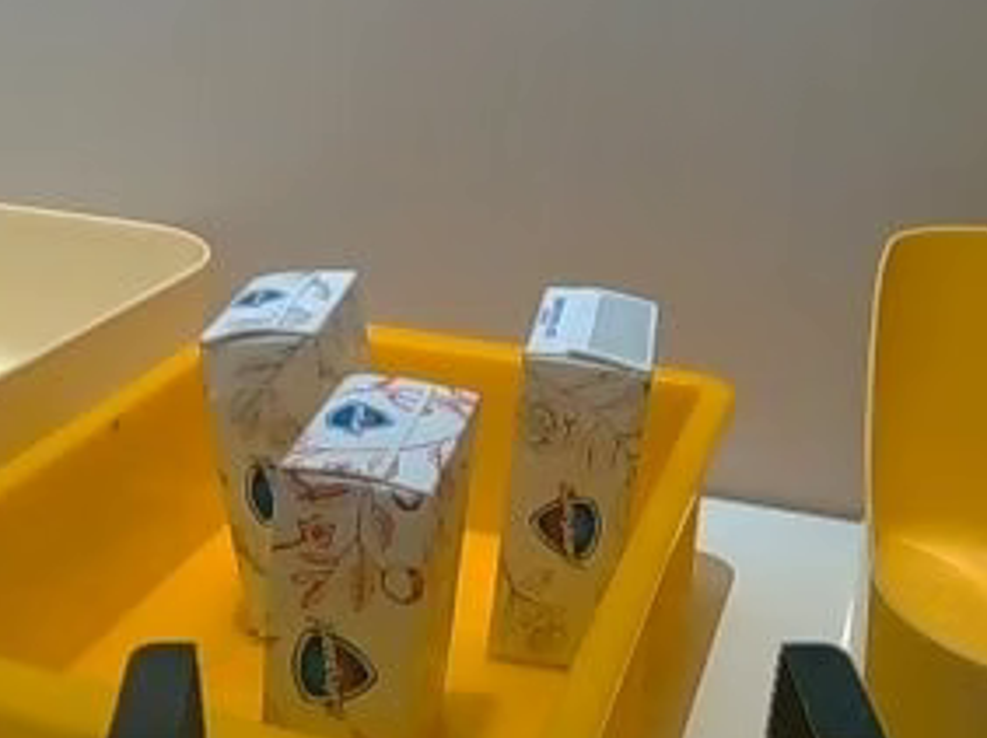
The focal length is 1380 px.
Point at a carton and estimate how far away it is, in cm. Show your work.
Location: (589, 358)
Endpoints: (549, 661), (598, 290)
Size in pixels = √((598 − 549)² + (661 − 290)²) = 374 px
True size ≈ 11.0 cm
Depth = focal length × true size / size in pixels = 1380 × 11.0 / 374 = 40.6 cm
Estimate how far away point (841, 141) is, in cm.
47.4
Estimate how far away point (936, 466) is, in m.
0.48
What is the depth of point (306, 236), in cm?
56.3
